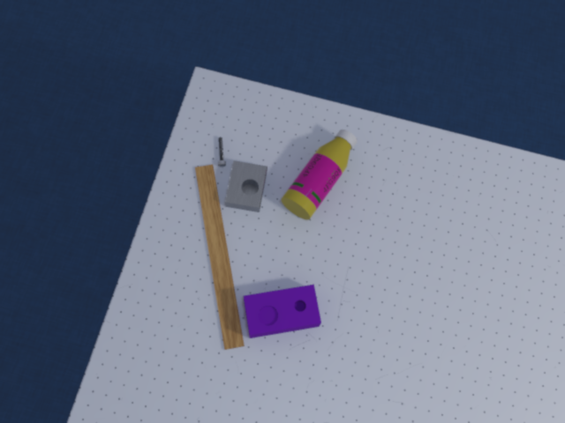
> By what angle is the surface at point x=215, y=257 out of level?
0°.
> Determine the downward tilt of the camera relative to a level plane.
71°.
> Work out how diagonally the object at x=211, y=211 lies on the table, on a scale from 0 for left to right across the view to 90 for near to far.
79°.
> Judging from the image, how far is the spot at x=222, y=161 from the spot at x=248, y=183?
4.9 centimetres.
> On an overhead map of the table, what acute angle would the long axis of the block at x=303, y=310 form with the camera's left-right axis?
10°.
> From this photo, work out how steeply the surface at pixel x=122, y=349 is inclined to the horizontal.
0°.
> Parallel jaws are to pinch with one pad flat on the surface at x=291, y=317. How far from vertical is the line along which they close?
0°.
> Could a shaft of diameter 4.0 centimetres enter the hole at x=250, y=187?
No.
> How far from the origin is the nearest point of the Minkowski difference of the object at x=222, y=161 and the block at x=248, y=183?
1.1 centimetres.
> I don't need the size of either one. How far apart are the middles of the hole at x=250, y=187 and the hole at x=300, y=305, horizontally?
18.0 centimetres.
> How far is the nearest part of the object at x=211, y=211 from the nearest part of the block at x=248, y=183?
0.7 centimetres.
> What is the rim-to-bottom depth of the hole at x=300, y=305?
1.1 centimetres.
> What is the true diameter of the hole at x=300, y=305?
1.5 centimetres.
